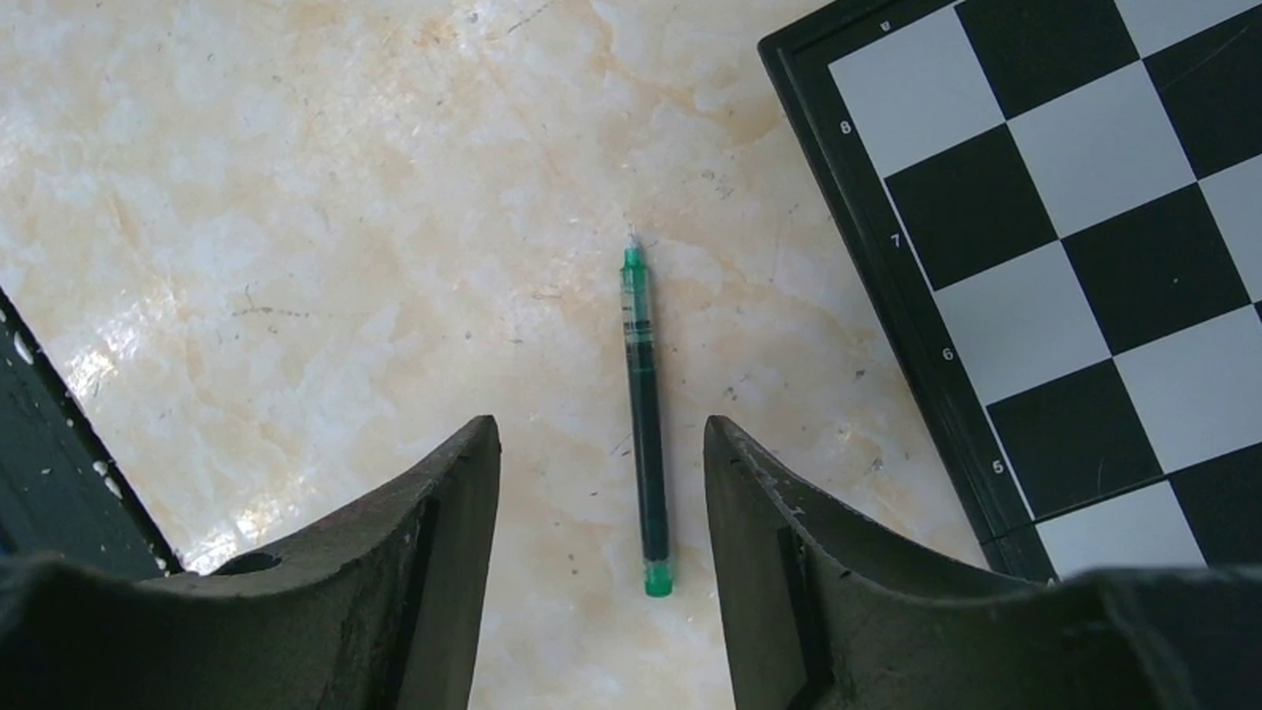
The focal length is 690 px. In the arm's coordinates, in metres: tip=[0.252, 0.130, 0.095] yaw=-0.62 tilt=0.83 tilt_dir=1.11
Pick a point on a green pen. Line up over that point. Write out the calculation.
Green pen: pixel (641, 358)
Going straight down, the gripper lands at: (645, 386)
Error right in the picture ≈ -0.001 m
Error up in the picture ≈ 0.009 m
Picture right, in the arm's axes = (cos(yaw), sin(yaw)) = (cos(-0.62), sin(-0.62)) = (0.814, -0.581)
Picture up, in the arm's axes = (-sin(yaw), cos(yaw)) = (0.581, 0.814)
Move = error right × picture right + error up × picture up = -0.001 × (0.814, -0.581) + 0.009 × (0.581, 0.814) = (0.004, 0.008) m
Goal = tip + move = (0.252, 0.130) + (0.004, 0.008) = (0.256, 0.138) m
Length of the move = √(0.004² + 0.008²) = 0.009 m
Lined up to begin with (within 0.02 m)? 0.009 < 0.02, so yes
